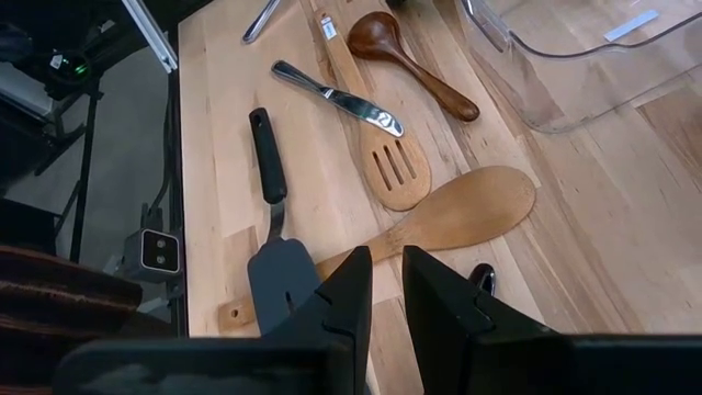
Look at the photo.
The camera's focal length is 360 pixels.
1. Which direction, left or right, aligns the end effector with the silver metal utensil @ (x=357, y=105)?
left
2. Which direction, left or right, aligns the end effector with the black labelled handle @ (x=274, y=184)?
left
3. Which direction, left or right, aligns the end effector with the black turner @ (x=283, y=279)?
left
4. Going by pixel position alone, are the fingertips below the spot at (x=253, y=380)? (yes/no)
no
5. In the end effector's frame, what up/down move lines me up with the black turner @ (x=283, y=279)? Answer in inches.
4.7 inches down
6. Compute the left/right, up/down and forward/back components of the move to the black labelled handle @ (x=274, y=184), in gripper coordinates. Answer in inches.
3.8 inches to the left, 2.4 inches down and 9.9 inches forward
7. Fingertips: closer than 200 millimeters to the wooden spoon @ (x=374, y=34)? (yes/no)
no
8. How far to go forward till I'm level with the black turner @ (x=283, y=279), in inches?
6.7 inches
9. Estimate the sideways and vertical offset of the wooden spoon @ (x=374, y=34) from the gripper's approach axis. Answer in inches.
0.3 inches to the right and 3.5 inches up
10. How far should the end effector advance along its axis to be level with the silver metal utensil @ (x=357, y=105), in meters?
0.287 meters
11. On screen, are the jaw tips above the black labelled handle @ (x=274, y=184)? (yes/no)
no
